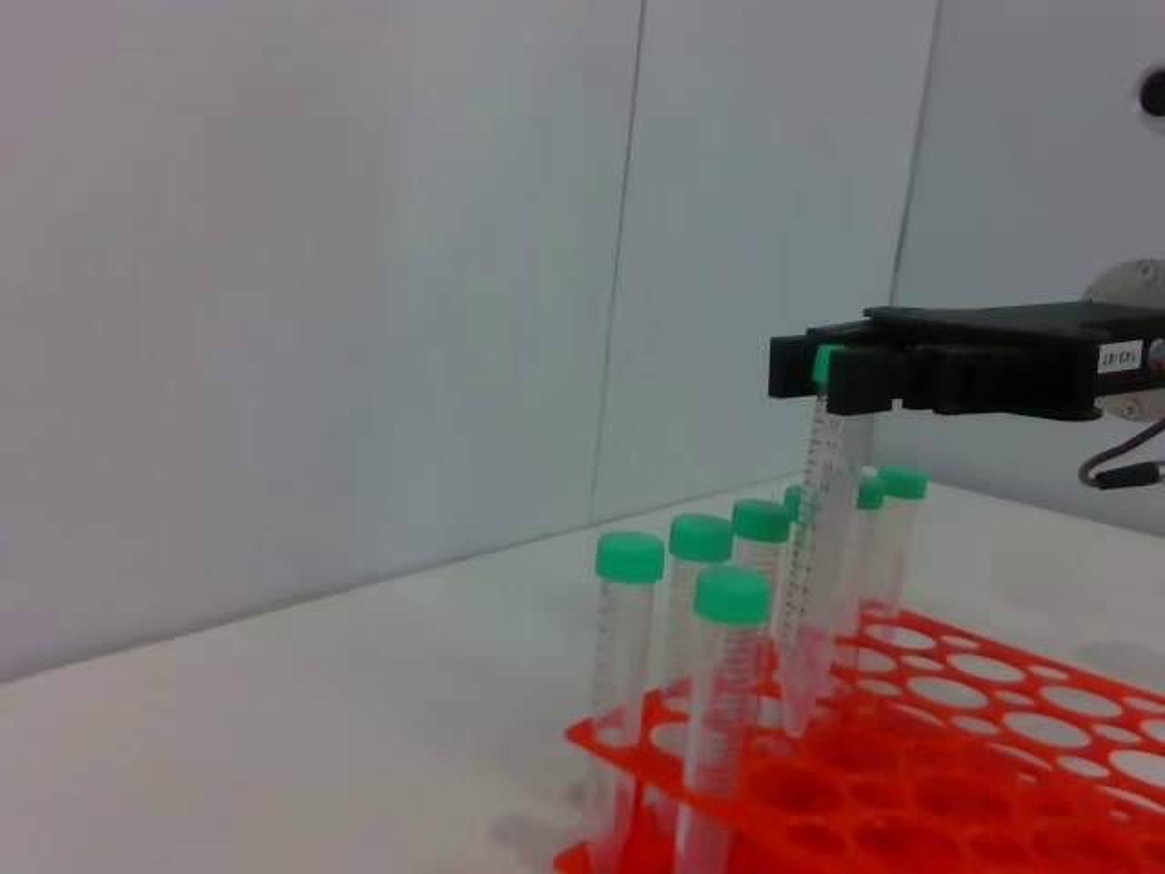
Q1. how wide is the green cap located at [730, 592], more than 1.7 inches? True or false?
A1. false

Q2. Find the depth of the green cap located at [730, 592]. I need it in inches.
A2. 12.2

